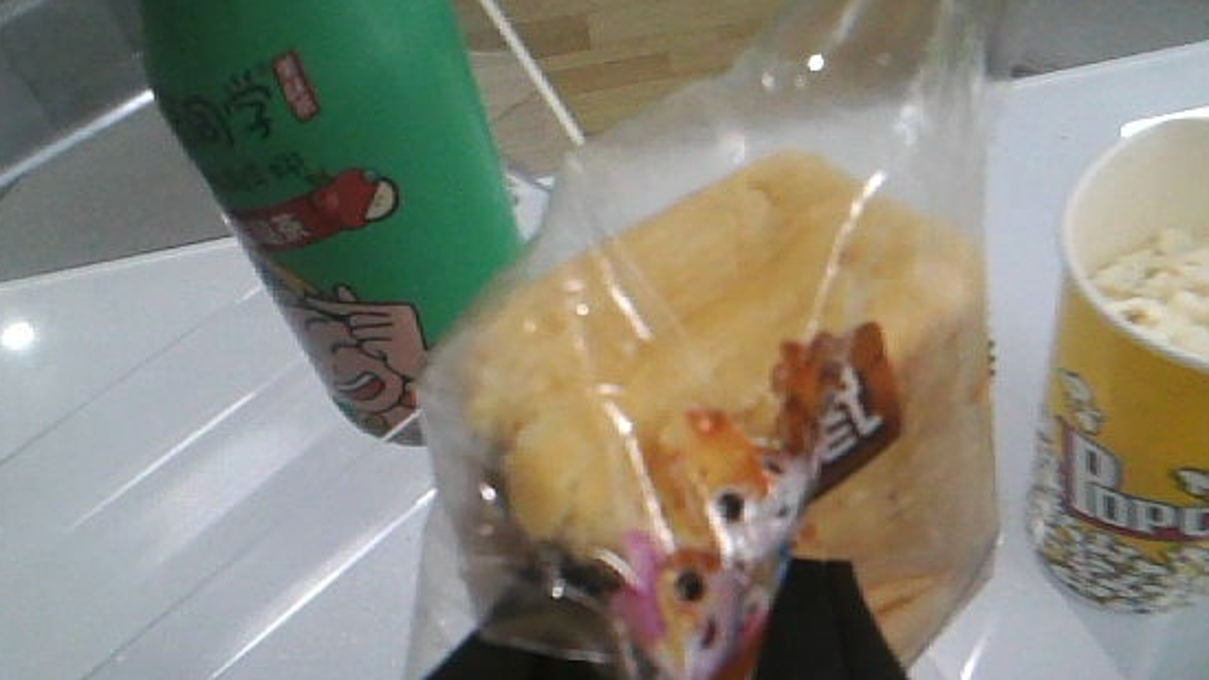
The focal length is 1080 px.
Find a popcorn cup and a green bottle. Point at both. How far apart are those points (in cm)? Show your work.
Popcorn cup: pixel (1172, 450), depth ≈ 35.5 cm
Green bottle: pixel (307, 64), depth ≈ 20.9 cm
Offset in the image plane ≈ 24.5 cm
Depth offset = 35.5 - 20.9 = 14.6 cm
Total distance = sqrt(offset in the image plane^2 + depth offset^2) = sqrt(24.5^2 + 14.6^2) = 28.5 cm
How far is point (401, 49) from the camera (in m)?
0.22
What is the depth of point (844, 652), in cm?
9.6
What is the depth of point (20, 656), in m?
0.50
